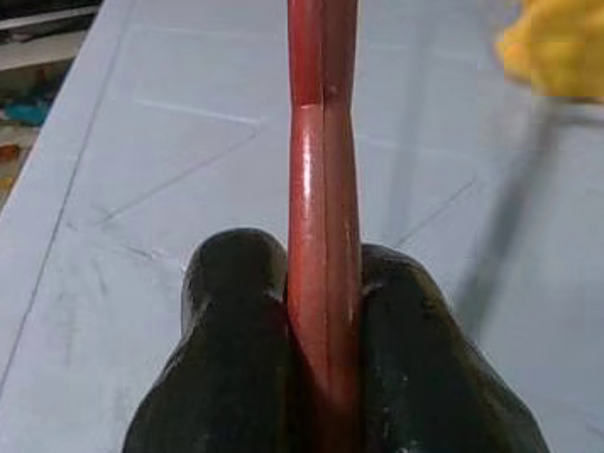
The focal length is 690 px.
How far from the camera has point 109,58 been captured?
1.584 ft

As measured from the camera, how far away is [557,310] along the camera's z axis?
21.4cm

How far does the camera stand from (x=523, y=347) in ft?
0.664

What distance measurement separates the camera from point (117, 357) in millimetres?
218

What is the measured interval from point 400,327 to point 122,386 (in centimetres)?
15.6

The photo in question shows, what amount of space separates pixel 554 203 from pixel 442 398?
0.711 ft

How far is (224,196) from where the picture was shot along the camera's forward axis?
29.6cm

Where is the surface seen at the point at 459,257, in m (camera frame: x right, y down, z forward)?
(0.054, 0.011, 0.241)

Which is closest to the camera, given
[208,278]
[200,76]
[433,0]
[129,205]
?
[208,278]

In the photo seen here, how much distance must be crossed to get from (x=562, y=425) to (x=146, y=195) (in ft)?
0.645

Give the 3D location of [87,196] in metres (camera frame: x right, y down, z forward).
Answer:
(-0.099, -0.014, 0.312)

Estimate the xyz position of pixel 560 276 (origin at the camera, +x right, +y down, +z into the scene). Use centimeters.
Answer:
(8.3, 1.6, 22.7)

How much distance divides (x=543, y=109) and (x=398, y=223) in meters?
0.116

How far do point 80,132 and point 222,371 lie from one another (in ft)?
1.115

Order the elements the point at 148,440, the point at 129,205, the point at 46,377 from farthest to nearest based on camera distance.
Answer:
the point at 129,205 > the point at 46,377 > the point at 148,440

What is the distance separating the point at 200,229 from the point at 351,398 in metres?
0.211

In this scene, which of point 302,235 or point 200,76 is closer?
point 302,235

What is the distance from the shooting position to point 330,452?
0.068 m

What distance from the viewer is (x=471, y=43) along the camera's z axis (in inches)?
16.24

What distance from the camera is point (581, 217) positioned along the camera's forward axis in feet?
0.829

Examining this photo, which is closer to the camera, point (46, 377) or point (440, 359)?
point (440, 359)

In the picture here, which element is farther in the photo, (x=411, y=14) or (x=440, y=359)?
(x=411, y=14)

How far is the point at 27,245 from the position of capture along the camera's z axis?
0.282m
